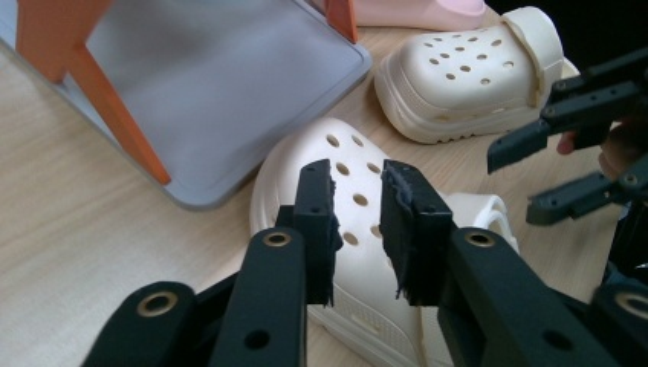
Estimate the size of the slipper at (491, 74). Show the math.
True size ≈ 16.1 cm
Opposite edges: (381, 104), (563, 56)
Apparent size = √((563 − 381)² + (104 − 56)²) = 188 px
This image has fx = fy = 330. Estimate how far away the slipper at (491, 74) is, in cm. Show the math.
Distance = focal length × true size ÷ apparent size = 330 × 16.1 ÷ 188 = 28.3 cm
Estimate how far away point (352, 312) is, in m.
0.188
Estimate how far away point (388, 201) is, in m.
0.098
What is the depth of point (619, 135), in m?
0.214
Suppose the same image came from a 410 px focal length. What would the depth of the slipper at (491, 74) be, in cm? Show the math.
Distance = focal length × true size ÷ apparent size = 410 × 16.1 ÷ 188 = 35.1 cm
